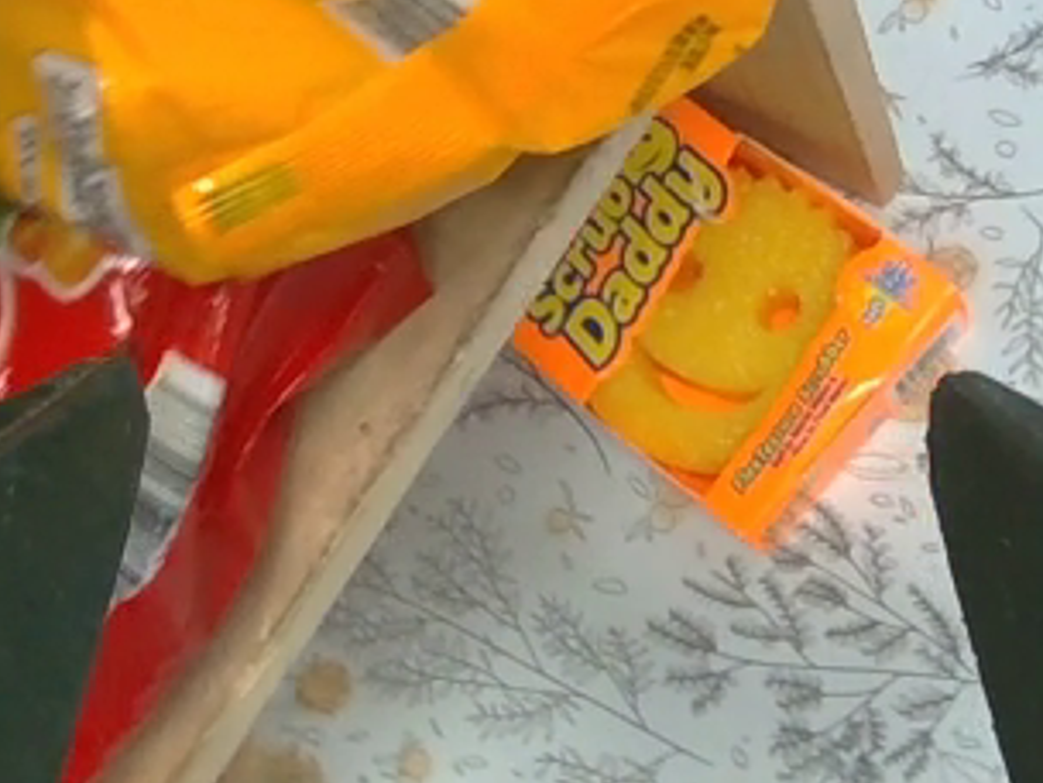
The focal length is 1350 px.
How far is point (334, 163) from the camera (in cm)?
20.3
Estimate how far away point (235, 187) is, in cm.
19.7
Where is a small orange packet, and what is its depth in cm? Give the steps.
Pixel: (725, 310)
Opposite edges: (641, 449), (836, 196)
Apparent size = √((836 − 641)² + (449 − 196)²) = 319 px
Real size ≈ 10.3 cm
Distance = focal length × real size ÷ apparent size = 1350 × 10.3 ÷ 319 = 43.6 cm
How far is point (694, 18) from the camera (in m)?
0.25
